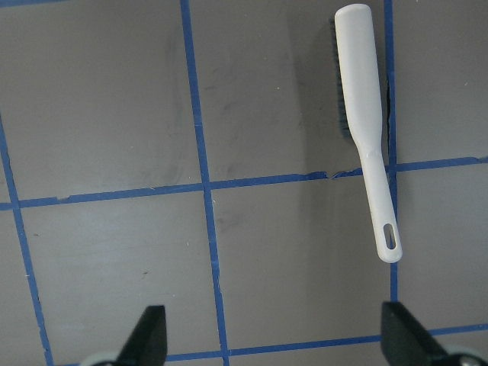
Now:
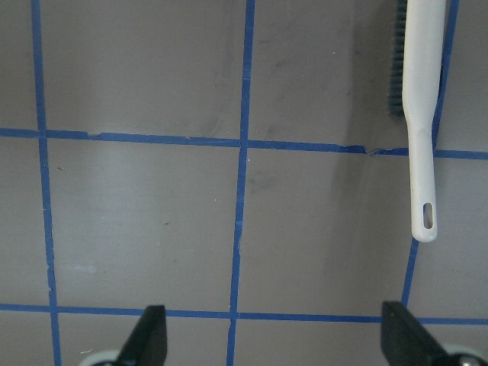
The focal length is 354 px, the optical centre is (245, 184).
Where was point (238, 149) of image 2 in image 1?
[202, 192]
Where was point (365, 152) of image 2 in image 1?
[327, 176]
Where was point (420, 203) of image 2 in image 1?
[380, 225]
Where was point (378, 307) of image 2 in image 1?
[368, 327]
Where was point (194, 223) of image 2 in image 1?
[172, 268]
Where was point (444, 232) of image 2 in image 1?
[421, 244]
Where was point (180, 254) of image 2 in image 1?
[163, 300]
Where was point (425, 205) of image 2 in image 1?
[385, 226]
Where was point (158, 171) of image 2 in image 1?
[129, 224]
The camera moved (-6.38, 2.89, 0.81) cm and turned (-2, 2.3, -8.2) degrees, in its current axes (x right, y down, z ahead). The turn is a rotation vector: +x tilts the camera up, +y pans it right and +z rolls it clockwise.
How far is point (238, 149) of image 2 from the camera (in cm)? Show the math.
In image 1: (202, 192)
Lens distortion: small
Corrected for the turn = (202, 192) rotated by (2, -2.3, 8.2) degrees = (188, 172)
Parallax in x = 188 - 238 = -50 px
Pixels from centre = 188 - 245 = -57 px
Depth = (focal length * move right - pixels from centre * move ahead) / parallax = (354 * (-6.38) - (-57) * 0.81) / (-50) = (-2258.52 - (-46.17)) / (-50) = -2212.35 / (-50) = 44.2 cm
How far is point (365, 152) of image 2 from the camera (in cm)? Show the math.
In image 1: (327, 176)
Lens distortion: small
Corrected for the turn = (327, 176) rotated by (2, -2.3, 8.2) degrees = (313, 174)
Parallax in x = 313 - 365 = -52 px
Pixels from centre = 313 - 245 = 68 px
Depth = (focal length * move right - pixels from centre * move ahead) / parallax = (354 * (-6.38) - 68 * 0.81) / (-52) = (-2258.52 - 55.08) / (-52) = -2313.6 / (-52) = 44.5 cm
